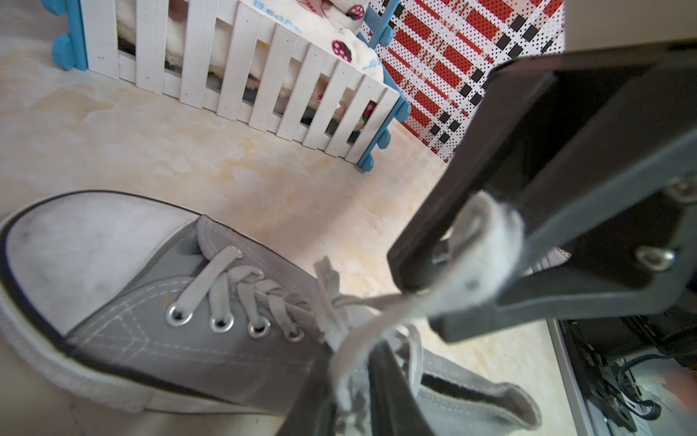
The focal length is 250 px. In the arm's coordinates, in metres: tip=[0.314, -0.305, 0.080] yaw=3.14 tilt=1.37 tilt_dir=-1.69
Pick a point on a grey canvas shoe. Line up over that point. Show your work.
Grey canvas shoe: at (156, 312)
Where the gripper would land: (291, 404)
Gap right in the picture ≈ -0.074 m
Gap up in the picture ≈ 0.011 m
Picture right, in the arm's axes = (cos(yaw), sin(yaw)) = (cos(3.14), sin(3.14)) = (-1.000, 0.002)
Picture up, in the arm's axes = (-sin(yaw), cos(yaw)) = (-0.002, -1.000)
Move = gap right × picture right + gap up × picture up = -0.074 × (-1.000, 0.002) + 0.011 × (-0.002, -1.000) = (0.074, -0.011) m
Goal = tip + move = (0.314, -0.305) + (0.074, -0.011) = (0.388, -0.316) m
Length of the move = √(0.074² + (-0.011)²) = 0.075 m
Lined up to begin with (within 0.02 m)? 0.075 ≥ 0.02, so no
